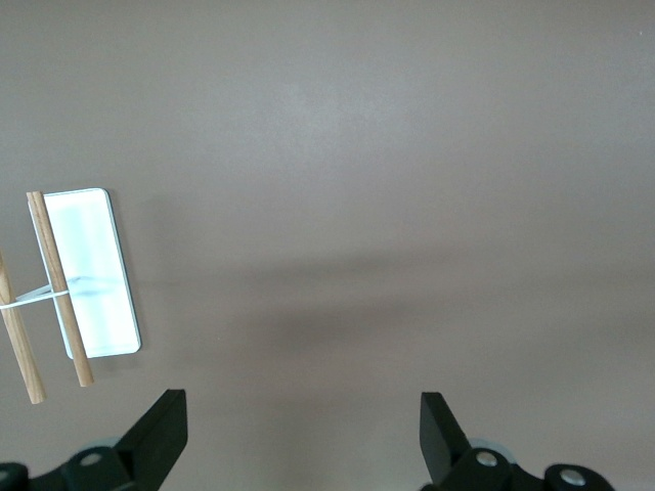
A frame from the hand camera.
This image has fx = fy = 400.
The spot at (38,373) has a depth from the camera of forty-six centimetres.
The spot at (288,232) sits fifty-five centimetres from the camera.
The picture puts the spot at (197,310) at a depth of fifty-seven centimetres.
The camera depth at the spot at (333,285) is fifty-seven centimetres.
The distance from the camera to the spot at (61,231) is fifty-four centimetres.
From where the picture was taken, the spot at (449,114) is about fifty-two centimetres away.
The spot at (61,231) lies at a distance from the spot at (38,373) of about nineteen centimetres.
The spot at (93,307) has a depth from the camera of fifty-six centimetres.
